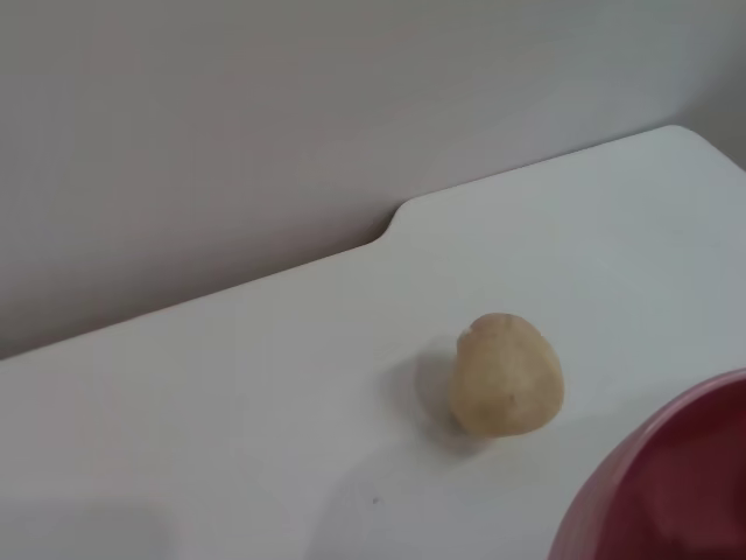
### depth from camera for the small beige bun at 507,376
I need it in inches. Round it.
About 13 inches.

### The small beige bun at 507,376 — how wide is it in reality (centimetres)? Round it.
About 5 centimetres.

